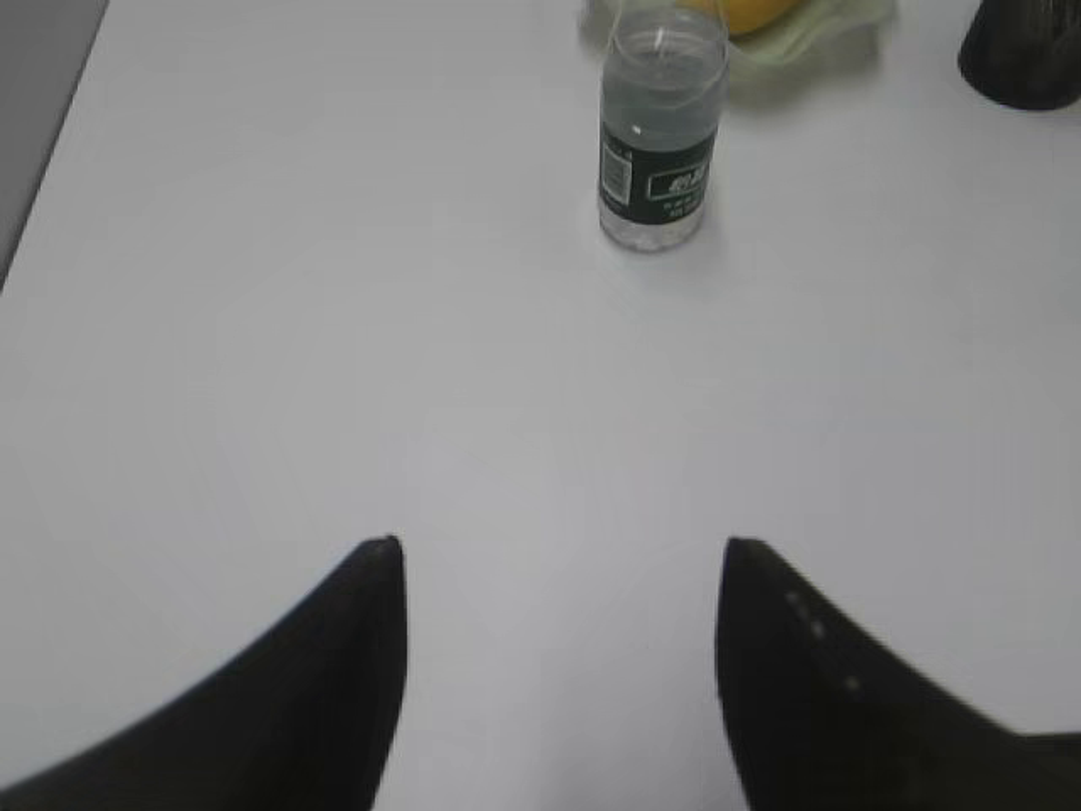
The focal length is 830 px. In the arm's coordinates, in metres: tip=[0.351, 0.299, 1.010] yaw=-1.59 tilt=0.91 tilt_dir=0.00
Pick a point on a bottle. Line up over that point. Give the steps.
Bottle: pixel (666, 63)
Going straight down, the gripper lands at: (564, 787)
Offset right in the image ~ 0.047 m
Offset up in the image ~ 0.276 m
Image right, in the arm's axes = (cos(yaw), sin(yaw)) = (cos(-1.59), sin(-1.59)) = (-0.019, -1.000)
Image up, in the arm's axes = (-sin(yaw), cos(yaw)) = (1.000, -0.019)
Move = offset right * image right + offset up * image up = 0.047 * (-0.019, -1.000) + 0.276 * (1.000, -0.019) = (0.275, -0.052) m
Target = tip + move = (0.351, 0.299) + (0.275, -0.052) = (0.626, 0.247) m
Distance to move = sqrt(0.275**2 + (-0.052)**2) = 0.280 m
Lined up before the move (within 0.02 m)? 0.280 >= 0.02, so no
